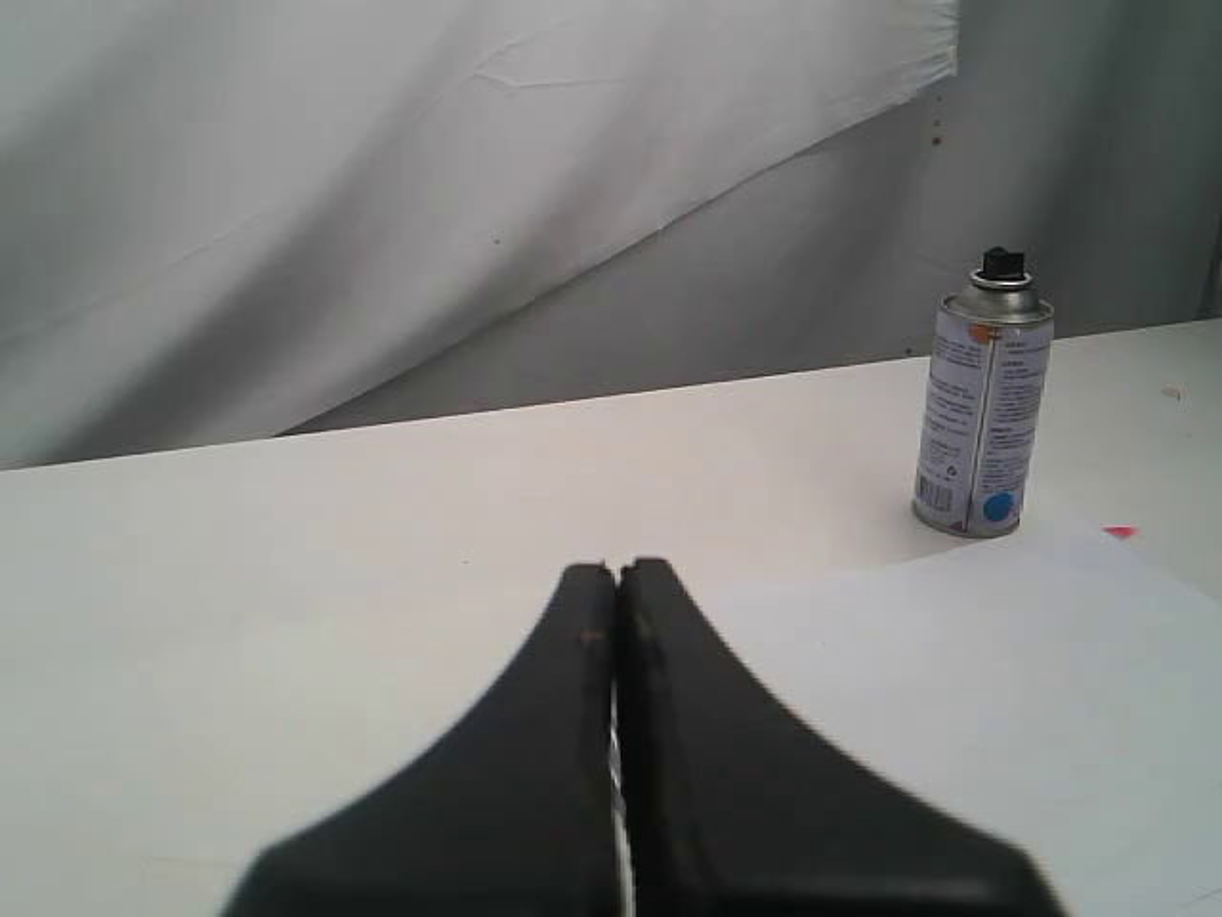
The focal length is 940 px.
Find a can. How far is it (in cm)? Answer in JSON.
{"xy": [988, 423], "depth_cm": 50.9}
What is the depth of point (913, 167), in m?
1.085
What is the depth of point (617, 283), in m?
1.023
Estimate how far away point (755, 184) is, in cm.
102.6
